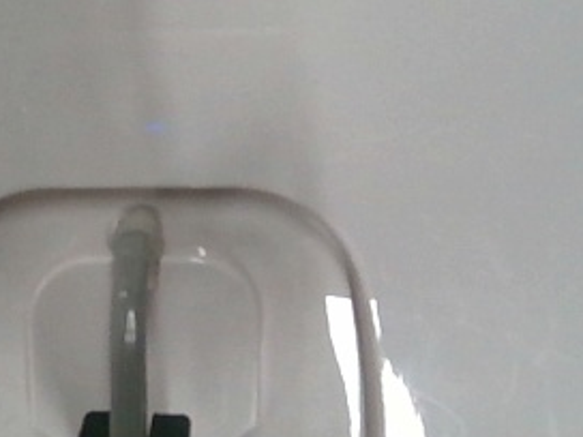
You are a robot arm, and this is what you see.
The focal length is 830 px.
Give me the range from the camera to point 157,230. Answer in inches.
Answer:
6.3 inches
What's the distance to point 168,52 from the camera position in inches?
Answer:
6.1 inches
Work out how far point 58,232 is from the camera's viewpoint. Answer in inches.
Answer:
6.3 inches
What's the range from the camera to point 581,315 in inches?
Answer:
6.8 inches
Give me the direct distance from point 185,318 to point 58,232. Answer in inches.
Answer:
1.2 inches
